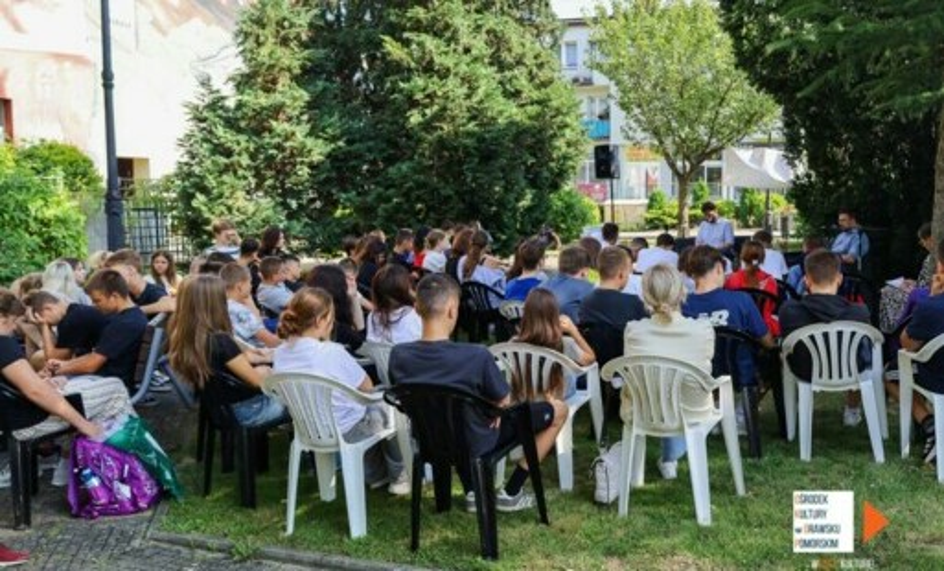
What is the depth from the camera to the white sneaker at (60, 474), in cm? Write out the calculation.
Edge pixels: (64, 457), (58, 487)
Physical span parallel to the image plane ≈ 19.7 cm
Apparent span = √((64 - 58)² + (487 - 457)²) = 31 px
Focal length ≈ 990 px
Depth = focal length × physical span / apparent span = 990 × 19.7 / 31 = 629.1 cm
